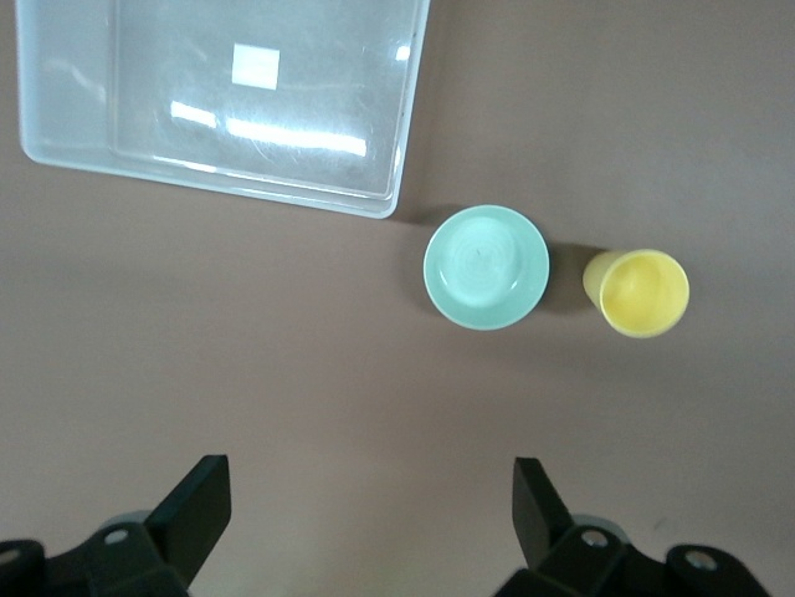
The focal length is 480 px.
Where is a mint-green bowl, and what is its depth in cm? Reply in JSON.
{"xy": [486, 268], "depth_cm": 50.4}
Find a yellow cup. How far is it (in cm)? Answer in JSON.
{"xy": [644, 292], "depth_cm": 46.6}
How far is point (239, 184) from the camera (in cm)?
49.5
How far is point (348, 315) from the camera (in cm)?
52.5
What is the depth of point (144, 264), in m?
0.52
